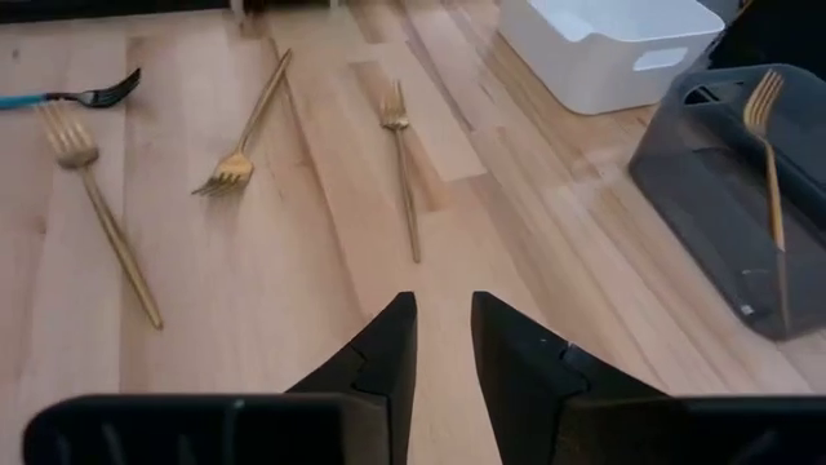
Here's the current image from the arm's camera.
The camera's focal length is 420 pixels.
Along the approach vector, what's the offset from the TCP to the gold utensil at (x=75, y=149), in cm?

approx. 21.7 cm

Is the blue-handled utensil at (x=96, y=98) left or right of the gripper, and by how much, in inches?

left by 10.8 in

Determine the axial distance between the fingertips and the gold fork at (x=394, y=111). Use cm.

approx. 30.3 cm

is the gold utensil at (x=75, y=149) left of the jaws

yes

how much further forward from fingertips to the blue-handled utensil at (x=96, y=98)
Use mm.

approx. 270 mm

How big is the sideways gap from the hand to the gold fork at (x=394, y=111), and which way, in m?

left by 0.027 m

